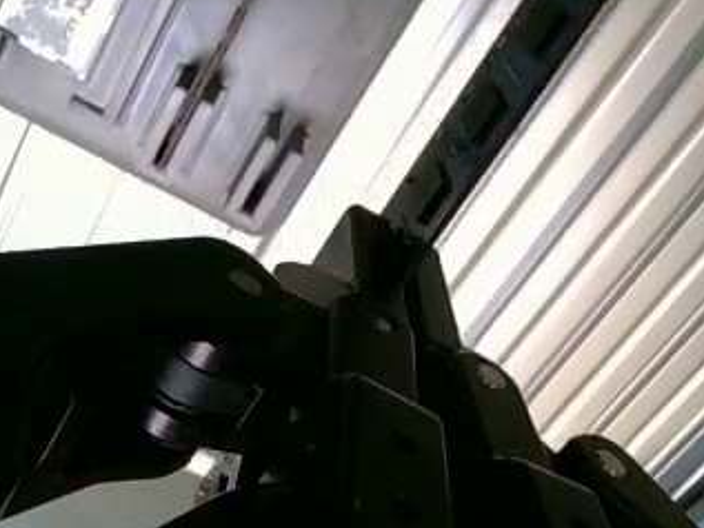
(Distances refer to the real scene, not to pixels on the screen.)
The estimated distance from pixel (687, 149) to pixel (343, 429) is 29.4 centimetres.
The range from the camera to pixel (687, 149) is 34.5 centimetres.
Judging by eye, pixel (607, 114) is 33.8 centimetres from the camera.
Pixel (525, 29) lies at roughly 13.5 centimetres from the camera.
